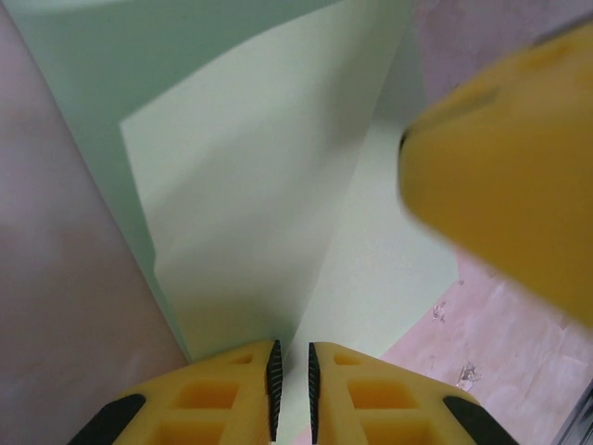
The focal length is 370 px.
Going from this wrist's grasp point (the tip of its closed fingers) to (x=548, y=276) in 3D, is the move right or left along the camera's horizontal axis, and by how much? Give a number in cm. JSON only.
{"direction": "right", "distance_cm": 3.4}

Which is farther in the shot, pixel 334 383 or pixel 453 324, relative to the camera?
pixel 453 324

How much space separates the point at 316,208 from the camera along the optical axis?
0.315ft

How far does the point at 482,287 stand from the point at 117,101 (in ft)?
0.476

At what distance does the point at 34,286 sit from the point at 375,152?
0.088m

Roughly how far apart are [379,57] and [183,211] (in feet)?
0.229

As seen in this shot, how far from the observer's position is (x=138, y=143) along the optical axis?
70 millimetres

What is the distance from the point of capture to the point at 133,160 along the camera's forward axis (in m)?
0.070

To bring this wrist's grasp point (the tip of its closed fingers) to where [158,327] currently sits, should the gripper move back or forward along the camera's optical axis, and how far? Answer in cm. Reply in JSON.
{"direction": "back", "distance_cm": 1.7}

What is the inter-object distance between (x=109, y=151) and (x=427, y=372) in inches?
5.00

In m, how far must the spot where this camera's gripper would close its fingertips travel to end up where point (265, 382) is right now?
0.021

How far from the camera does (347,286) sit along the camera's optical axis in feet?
0.347

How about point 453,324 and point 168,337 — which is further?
point 453,324

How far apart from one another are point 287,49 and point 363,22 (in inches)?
1.06

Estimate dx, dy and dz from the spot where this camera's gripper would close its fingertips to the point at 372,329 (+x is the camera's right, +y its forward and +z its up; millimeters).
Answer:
(25, 20, 2)

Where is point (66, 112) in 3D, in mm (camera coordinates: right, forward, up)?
(-39, 63, 20)

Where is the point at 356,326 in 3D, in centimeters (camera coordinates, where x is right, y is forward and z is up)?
(2.0, 11.0, -3.0)

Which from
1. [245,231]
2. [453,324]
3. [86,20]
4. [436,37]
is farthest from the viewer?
[453,324]

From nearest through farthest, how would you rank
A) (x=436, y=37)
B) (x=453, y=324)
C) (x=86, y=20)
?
(x=86, y=20) → (x=436, y=37) → (x=453, y=324)

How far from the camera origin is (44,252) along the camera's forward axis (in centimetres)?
6.4

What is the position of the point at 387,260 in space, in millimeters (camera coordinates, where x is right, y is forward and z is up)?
(30, 114, -11)

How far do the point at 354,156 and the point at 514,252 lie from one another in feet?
0.187

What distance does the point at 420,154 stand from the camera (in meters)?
0.057

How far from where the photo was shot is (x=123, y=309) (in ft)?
0.238

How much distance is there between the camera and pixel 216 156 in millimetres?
79

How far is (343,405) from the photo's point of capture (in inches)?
2.41

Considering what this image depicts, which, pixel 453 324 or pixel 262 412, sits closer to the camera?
pixel 262 412
